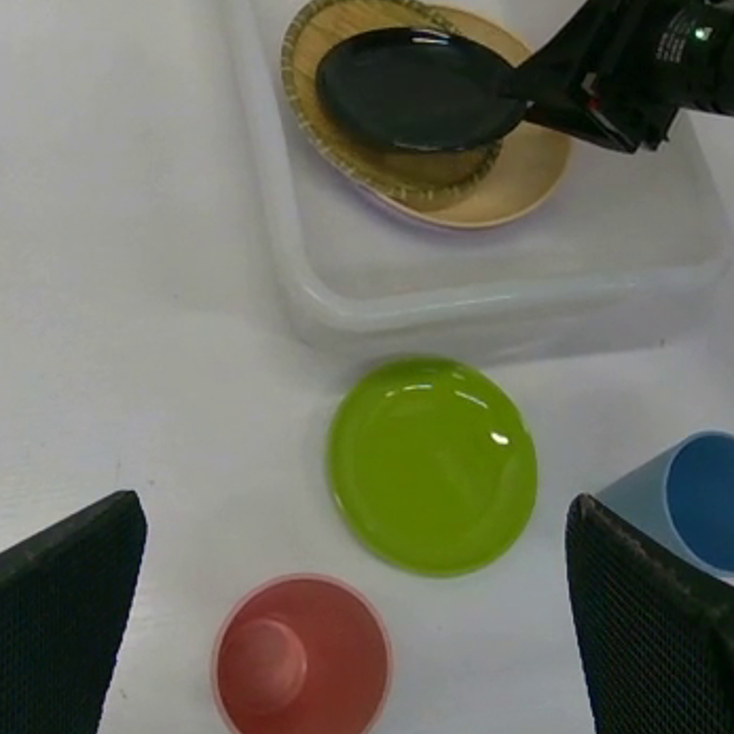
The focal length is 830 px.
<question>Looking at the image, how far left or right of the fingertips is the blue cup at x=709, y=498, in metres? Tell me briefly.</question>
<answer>Probably 0.215 m to the right.</answer>
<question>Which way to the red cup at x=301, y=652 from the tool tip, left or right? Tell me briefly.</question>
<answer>Left, judging by the image.</answer>
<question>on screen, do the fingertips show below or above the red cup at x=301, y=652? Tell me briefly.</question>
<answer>In the image, the fingertips are above the red cup at x=301, y=652.</answer>
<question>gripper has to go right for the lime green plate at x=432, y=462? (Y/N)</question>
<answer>Y</answer>
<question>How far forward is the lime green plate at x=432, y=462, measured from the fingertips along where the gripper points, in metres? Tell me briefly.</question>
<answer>0.254 m ahead.</answer>
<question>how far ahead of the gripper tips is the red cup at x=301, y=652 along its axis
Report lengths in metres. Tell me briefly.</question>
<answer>I'd say 0.115 m.</answer>
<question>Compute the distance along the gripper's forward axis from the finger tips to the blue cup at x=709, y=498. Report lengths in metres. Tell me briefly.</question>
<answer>0.217 m in the pointing direction.</answer>
